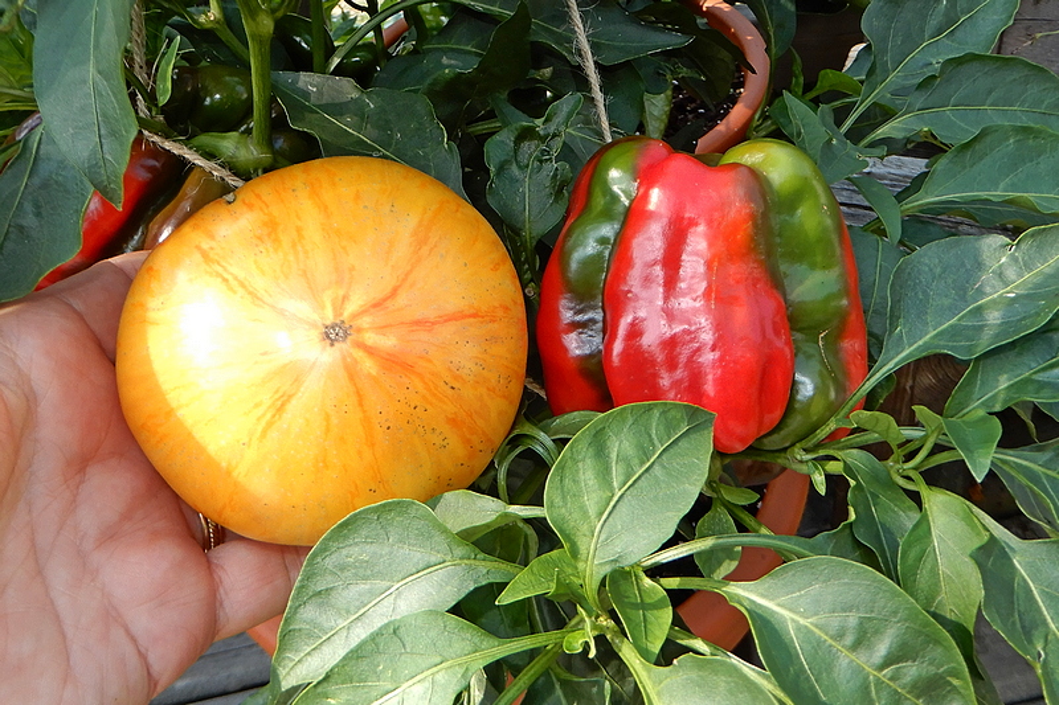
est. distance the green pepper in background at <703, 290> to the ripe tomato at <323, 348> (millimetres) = 97
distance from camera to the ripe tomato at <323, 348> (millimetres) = 263
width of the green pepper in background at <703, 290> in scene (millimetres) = 85
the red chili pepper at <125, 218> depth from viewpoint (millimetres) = 342
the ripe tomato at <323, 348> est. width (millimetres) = 103
